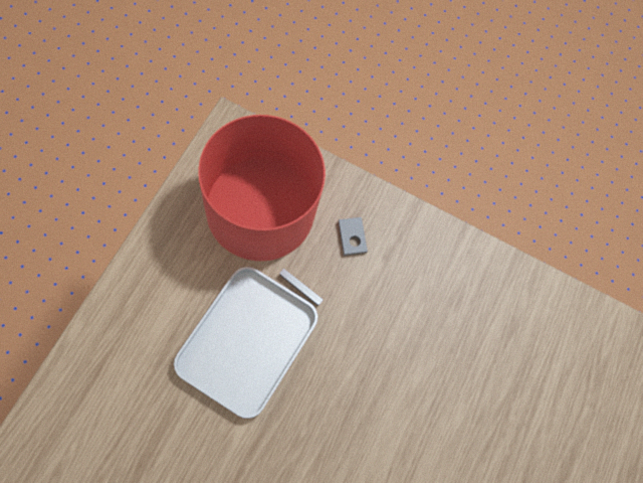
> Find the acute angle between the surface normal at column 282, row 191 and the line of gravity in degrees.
About 0 degrees.
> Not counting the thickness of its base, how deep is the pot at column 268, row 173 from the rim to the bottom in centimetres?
About 14.5 cm.
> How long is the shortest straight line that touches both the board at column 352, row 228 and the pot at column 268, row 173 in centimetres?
About 4.0 cm.
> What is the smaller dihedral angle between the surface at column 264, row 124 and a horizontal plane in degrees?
About 90 degrees.
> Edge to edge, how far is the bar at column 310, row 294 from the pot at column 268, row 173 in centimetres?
About 2.2 cm.
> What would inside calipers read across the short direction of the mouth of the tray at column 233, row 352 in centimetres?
About 14.5 cm.
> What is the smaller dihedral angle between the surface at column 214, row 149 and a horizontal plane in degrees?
About 90 degrees.
